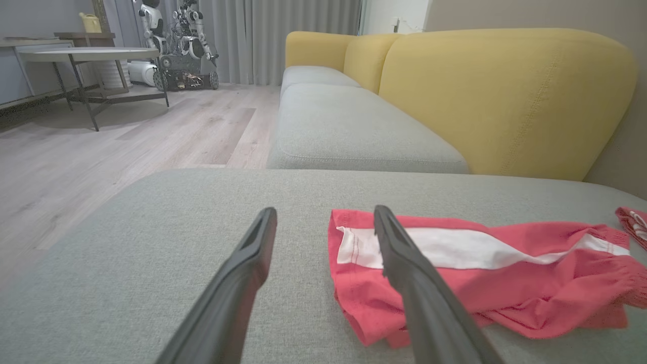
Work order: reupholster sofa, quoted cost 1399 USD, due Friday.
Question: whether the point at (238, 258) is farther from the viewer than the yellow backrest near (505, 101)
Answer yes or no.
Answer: No.

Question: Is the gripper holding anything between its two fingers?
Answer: No, nothing

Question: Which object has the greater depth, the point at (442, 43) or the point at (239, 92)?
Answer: The point at (239, 92).

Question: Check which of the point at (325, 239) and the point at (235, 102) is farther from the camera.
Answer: The point at (235, 102).

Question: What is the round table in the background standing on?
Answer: The wood-look floor

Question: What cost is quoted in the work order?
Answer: 1399 USD

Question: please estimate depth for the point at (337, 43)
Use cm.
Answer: Approximately 251 cm.

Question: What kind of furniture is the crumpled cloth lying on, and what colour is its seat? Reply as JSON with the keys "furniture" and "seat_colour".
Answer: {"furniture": "sofa", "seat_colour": "grey"}

